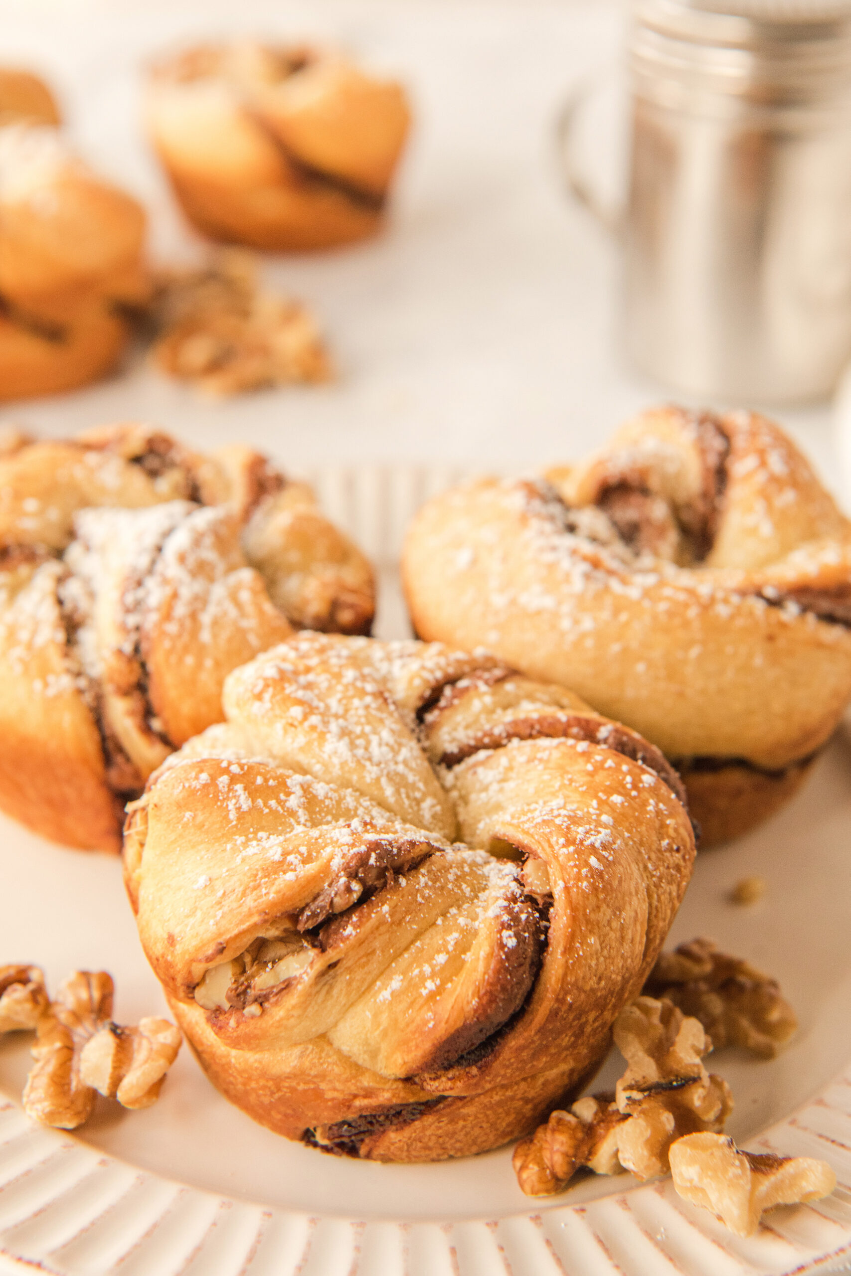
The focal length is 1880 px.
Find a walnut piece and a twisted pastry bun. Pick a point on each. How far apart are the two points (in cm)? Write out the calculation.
Walnut piece: at (634, 1109), depth ≈ 28.4 cm
Twisted pastry bun: at (396, 905), depth ≈ 27.4 cm
Offset in the image plane ≈ 4.8 cm
Depth offset = 28.4 - 27.4 = 1.0 cm
Total distance = √(offset in the image plane² + depth offset²) = √(4.8² + 1.0²) = 4.9 cm
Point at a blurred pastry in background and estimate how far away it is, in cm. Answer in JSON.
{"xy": [276, 142], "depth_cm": 48.7}
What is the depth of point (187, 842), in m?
0.281
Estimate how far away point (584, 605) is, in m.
0.322
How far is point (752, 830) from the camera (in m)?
0.340
